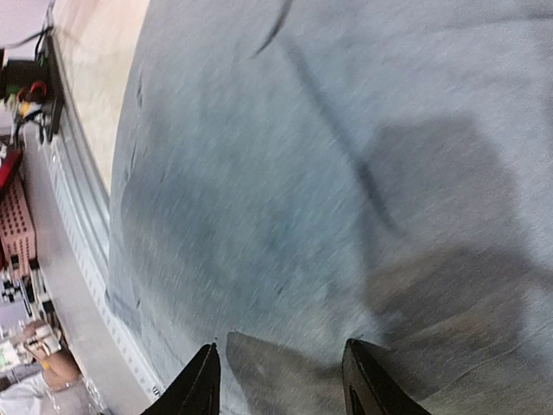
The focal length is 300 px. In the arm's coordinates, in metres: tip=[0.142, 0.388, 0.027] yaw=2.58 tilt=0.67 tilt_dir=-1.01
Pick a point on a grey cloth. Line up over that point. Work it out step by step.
Grey cloth: at (333, 175)
Where the gripper would land: (298, 343)
Offset right in the picture: about 0.013 m
Offset up in the picture: about 0.062 m
Picture right, in the arm's axes = (cos(yaw), sin(yaw)) = (cos(2.58), sin(2.58)) = (-0.846, 0.533)
Picture up, in the arm's axes = (-sin(yaw), cos(yaw)) = (-0.533, -0.846)
Move = offset right * picture right + offset up * picture up = 0.013 * (-0.846, 0.533) + 0.062 * (-0.533, -0.846) = (-0.044, -0.046) m
Target = tip + move = (0.142, 0.388) + (-0.044, -0.046) = (0.098, 0.342) m
Length of the move = sqrt((-0.044)^2 + (-0.046)^2) = 0.064 m
Already lined up (within 0.02 m)? 0.064 >= 0.02, so no
